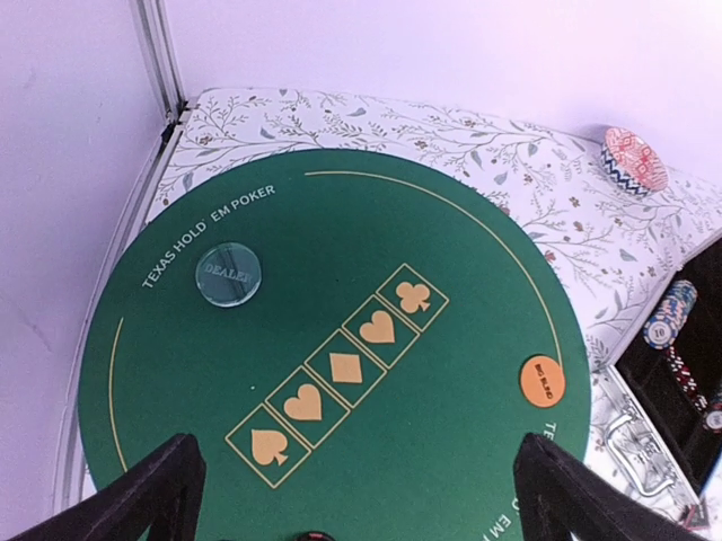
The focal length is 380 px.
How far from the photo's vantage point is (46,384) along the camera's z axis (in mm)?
267

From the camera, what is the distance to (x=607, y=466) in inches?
11.14

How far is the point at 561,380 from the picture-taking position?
1.040 ft

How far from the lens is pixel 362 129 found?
44.9 centimetres

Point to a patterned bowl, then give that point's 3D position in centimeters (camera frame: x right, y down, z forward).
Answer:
(632, 161), at (41.7, -15.8, 46.6)

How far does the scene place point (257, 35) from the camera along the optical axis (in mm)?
402

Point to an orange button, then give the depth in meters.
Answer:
(543, 380), 0.316 meters

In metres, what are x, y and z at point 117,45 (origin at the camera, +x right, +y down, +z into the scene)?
(-0.267, -0.246, 0.323)

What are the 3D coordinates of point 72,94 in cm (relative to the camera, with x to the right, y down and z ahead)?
(-27.1, -16.4, 27.2)

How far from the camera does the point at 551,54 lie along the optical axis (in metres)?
0.399

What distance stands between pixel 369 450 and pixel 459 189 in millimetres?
288

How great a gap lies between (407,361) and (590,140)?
18.47 inches

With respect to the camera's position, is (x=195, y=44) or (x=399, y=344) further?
(x=195, y=44)

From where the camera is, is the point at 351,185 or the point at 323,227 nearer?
the point at 323,227

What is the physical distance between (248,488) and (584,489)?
264 mm

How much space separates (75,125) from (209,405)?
0.294 metres

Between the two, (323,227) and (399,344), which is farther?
(323,227)

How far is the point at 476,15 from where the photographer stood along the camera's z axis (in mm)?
369

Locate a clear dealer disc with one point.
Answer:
(230, 274)

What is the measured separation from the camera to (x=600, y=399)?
31.5 centimetres
